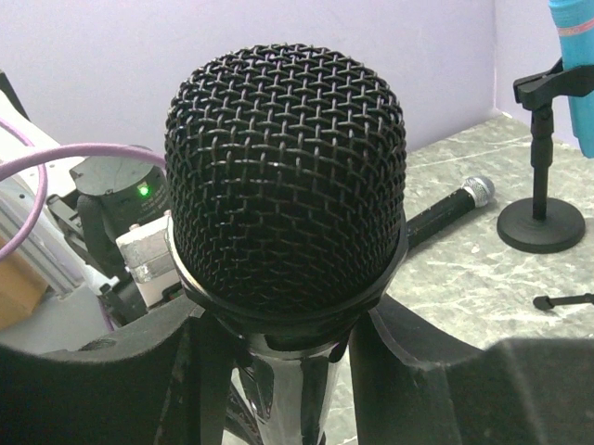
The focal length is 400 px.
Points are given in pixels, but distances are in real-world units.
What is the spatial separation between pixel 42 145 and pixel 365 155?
16.63 inches

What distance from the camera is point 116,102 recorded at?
2.327 feet

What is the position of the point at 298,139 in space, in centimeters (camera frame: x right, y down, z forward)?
(0.0, -1.3, 6.1)

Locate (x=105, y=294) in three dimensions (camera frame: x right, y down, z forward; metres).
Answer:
(-0.246, 0.092, 0.522)

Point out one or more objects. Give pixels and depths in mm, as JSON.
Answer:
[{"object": "counter", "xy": [484, 269], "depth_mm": 541}, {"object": "cyan microphone", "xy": [576, 60], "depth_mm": 415}, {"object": "silver-headed microphone", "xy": [465, 197], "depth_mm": 612}, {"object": "long black microphone", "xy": [284, 176], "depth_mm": 60}]

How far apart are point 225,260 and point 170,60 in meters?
0.717

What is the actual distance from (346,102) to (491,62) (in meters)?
0.916

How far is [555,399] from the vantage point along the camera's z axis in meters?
0.030

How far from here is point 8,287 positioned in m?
0.792

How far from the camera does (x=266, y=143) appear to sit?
0.062 meters

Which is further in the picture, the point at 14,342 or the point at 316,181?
the point at 14,342

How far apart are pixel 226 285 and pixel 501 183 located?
699mm

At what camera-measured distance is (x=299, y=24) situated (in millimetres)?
710

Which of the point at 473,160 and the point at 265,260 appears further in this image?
the point at 473,160

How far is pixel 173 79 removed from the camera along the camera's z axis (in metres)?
0.711

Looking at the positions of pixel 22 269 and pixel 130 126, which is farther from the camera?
pixel 22 269

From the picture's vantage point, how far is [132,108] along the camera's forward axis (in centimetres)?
72.0

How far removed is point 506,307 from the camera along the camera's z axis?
0.484m
